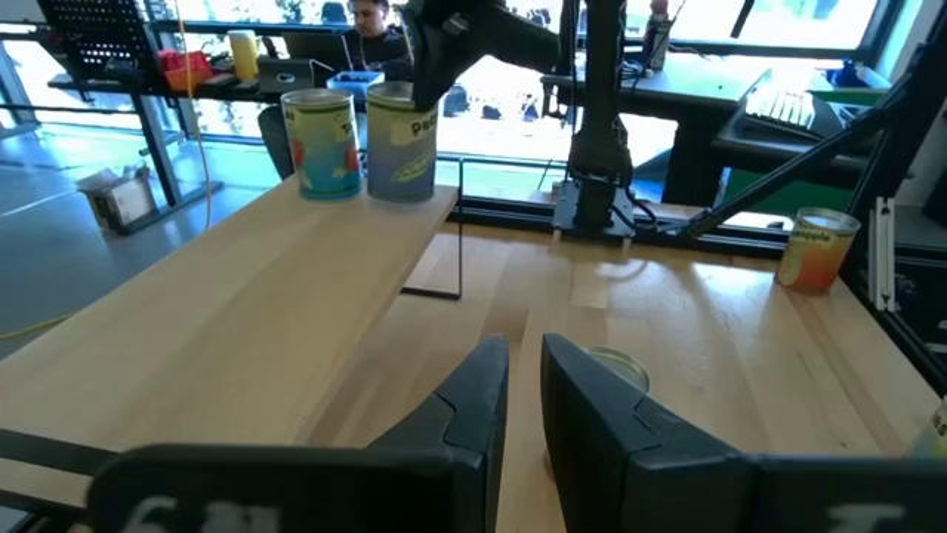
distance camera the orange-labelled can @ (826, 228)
Around 23.0 inches.

